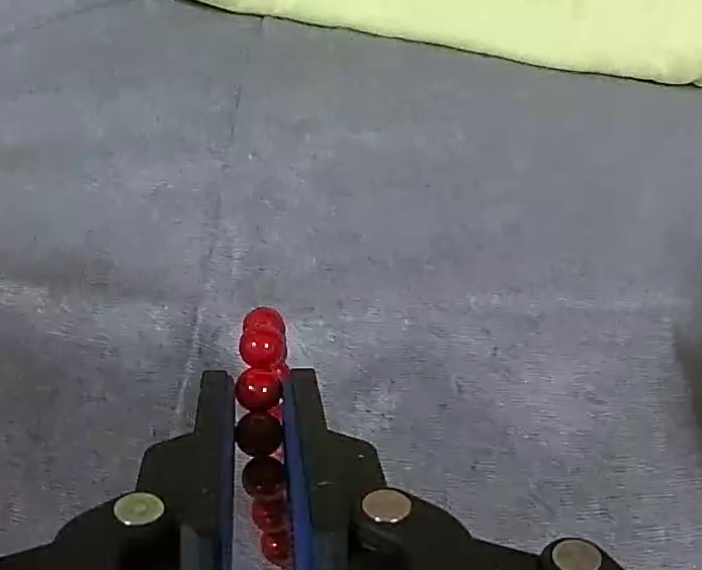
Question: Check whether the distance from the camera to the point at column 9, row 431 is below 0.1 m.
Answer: nope

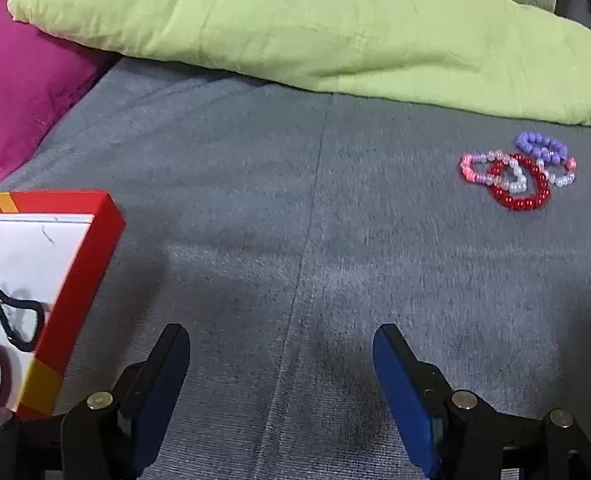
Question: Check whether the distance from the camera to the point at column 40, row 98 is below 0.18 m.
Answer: nope

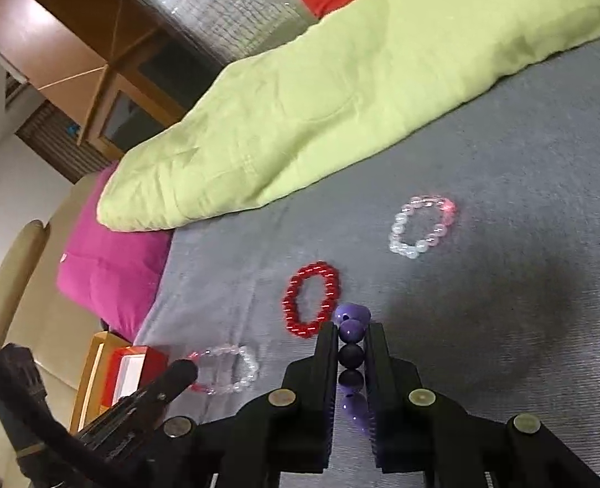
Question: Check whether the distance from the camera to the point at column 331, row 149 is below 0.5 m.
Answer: yep

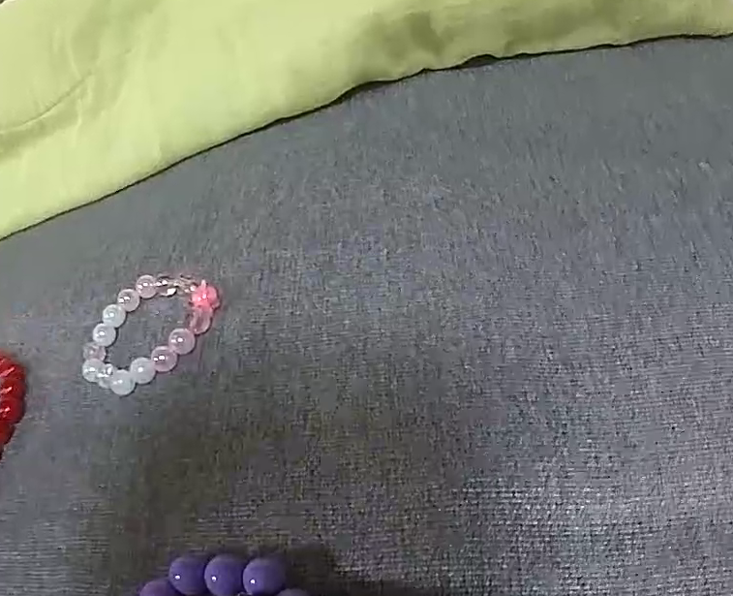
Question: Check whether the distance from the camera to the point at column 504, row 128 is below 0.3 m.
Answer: yep

